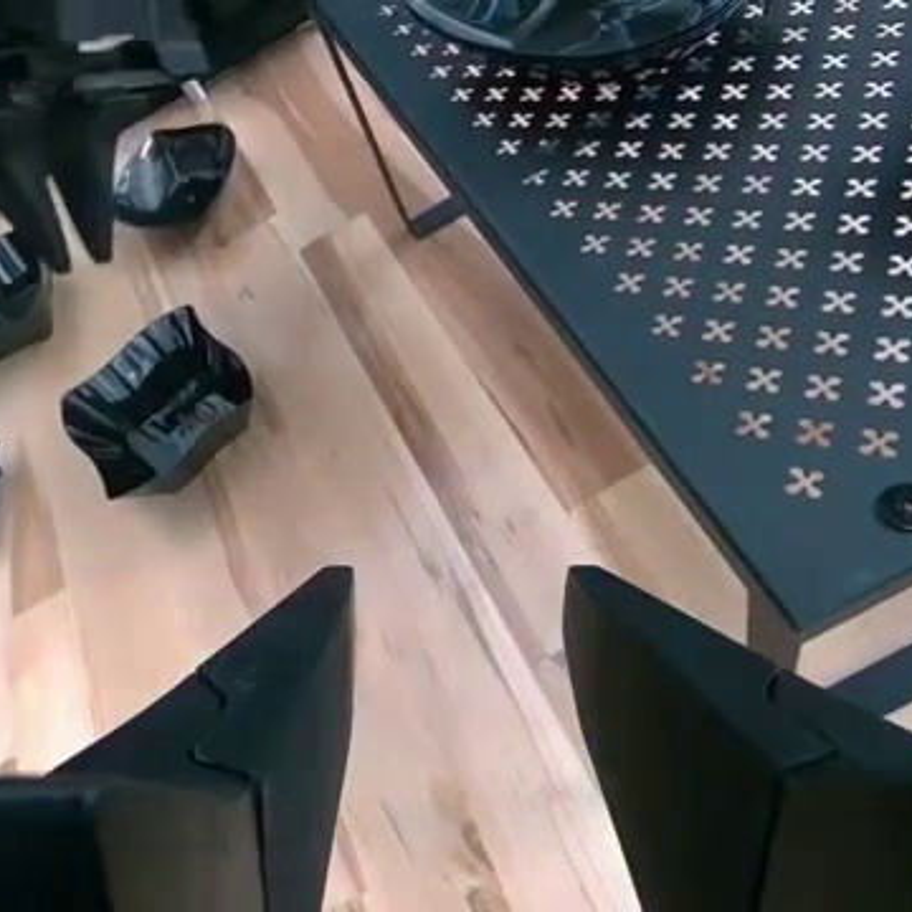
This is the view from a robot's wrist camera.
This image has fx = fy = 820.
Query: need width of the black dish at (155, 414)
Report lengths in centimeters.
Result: ~8.7 cm
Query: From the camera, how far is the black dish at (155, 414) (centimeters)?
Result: ~42.6 cm
